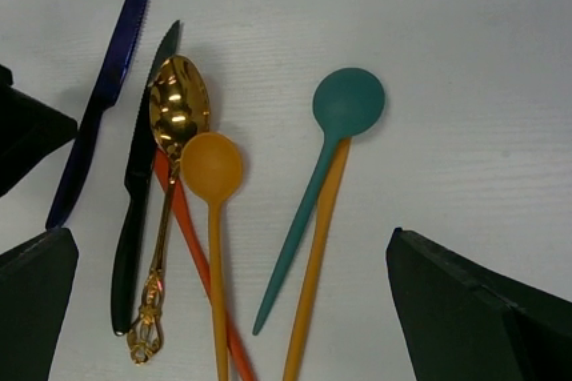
The teal spoon sits 31.0 cm from the camera.
Compared with the fingertips, the blue knife located at (127, 32) sits off to the side by 7.1 cm left.
The left/right displacement of the teal spoon relative to the tool tip is 7.0 cm right.
Moving straight along its axis, the tool tip reaches the level of the blue knife located at (127, 32) after 22.8 cm.
